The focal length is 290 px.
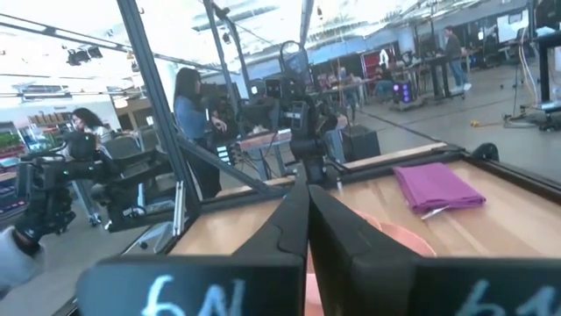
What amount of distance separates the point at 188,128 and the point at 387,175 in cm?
201.4

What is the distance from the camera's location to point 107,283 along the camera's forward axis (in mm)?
34

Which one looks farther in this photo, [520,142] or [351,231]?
[520,142]

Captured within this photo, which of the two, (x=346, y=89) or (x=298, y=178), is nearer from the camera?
(x=298, y=178)

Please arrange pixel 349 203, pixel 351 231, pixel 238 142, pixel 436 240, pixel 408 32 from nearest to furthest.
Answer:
1. pixel 351 231
2. pixel 436 240
3. pixel 349 203
4. pixel 238 142
5. pixel 408 32

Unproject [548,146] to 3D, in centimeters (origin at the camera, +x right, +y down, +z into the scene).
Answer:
(258.1, -10.7, 270.3)

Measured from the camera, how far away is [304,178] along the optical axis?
790mm

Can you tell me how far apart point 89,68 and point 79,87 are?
12.67 inches

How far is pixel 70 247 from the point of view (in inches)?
128.41

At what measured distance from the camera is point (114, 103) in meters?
4.525

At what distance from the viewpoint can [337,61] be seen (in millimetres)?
4474

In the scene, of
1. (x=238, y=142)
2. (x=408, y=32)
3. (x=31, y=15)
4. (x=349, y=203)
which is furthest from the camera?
(x=408, y=32)

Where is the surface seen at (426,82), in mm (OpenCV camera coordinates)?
(2326, -1193, 4474)

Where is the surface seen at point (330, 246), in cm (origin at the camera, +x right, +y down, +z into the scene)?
(1.3, 2.3, 7.2)

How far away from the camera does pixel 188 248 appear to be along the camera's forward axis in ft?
2.065

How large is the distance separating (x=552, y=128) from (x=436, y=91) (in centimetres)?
163.8

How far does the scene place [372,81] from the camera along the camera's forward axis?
4.523 m

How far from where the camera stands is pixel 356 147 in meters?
2.731

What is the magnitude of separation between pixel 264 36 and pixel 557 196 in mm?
4121

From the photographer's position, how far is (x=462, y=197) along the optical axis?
49.2cm

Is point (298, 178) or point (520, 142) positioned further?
point (520, 142)

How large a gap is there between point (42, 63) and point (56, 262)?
2812 millimetres

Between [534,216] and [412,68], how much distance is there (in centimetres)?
461.1
